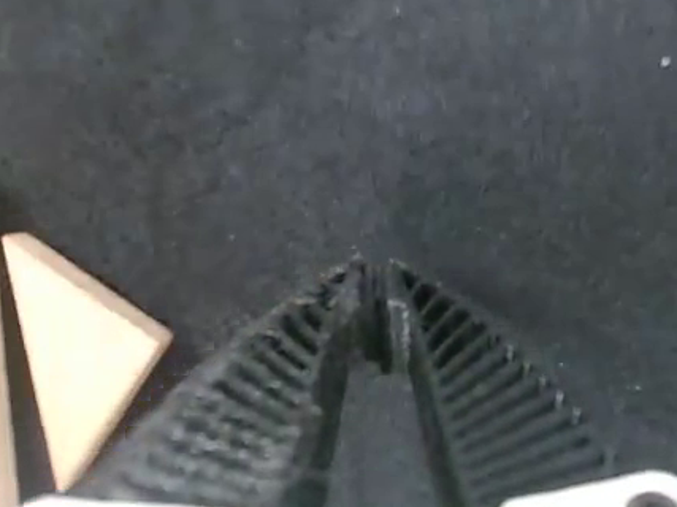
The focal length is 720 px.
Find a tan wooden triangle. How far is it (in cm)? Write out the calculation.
Position in the image: (70, 349)
Endpoints: (28, 363), (169, 331)
Size in the image = √((169 − 28)² + (363 − 331)²) = 145 px
Actual size ≈ 2.6 cm
Distance from the camera = focal length × actual size ÷ size in the image = 720 × 2.6 ÷ 145 = 12.9 cm
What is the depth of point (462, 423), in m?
0.093
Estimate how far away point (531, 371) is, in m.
0.101
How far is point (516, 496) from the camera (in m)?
0.082
